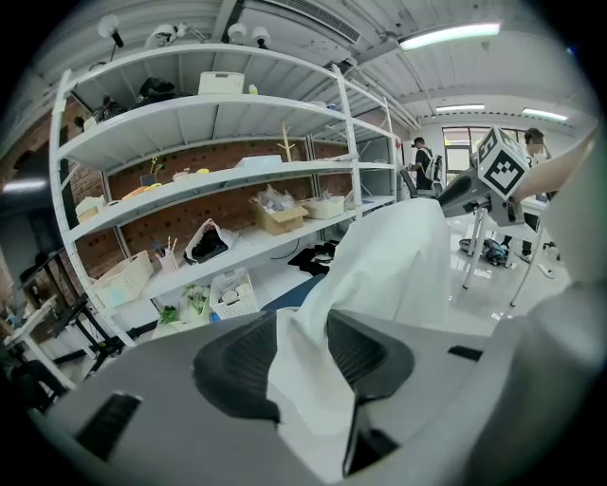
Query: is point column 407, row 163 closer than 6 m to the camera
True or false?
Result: True.
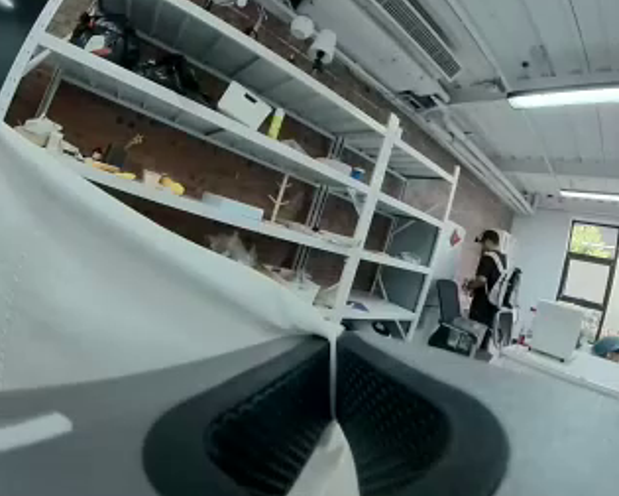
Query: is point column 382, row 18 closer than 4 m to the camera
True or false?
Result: True.
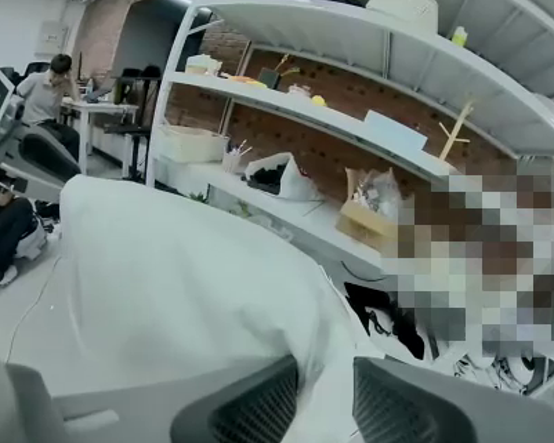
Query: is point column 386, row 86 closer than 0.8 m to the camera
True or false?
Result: False.
